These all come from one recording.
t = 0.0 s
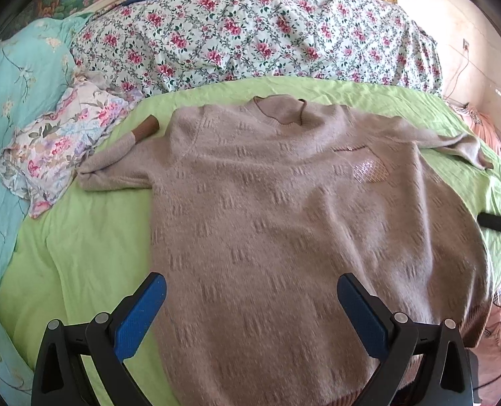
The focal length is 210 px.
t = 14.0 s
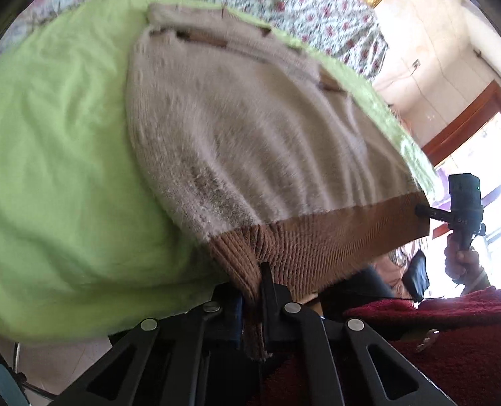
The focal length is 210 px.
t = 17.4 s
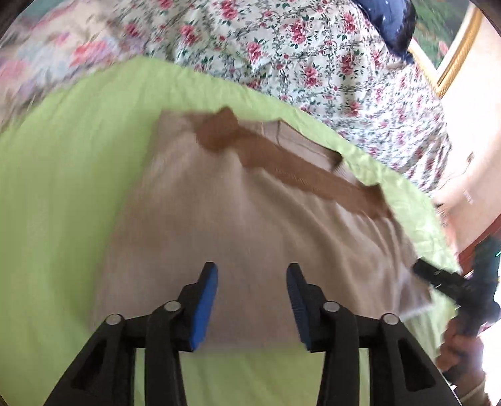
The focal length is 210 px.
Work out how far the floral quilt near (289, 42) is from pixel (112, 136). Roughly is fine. 15 inches
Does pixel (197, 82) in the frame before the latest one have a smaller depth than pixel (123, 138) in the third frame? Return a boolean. true
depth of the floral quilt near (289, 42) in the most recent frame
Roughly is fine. 13 inches
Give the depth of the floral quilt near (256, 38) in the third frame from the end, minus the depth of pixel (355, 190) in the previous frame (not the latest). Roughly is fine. 10 inches
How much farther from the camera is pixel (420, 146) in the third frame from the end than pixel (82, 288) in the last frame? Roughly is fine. 8 inches
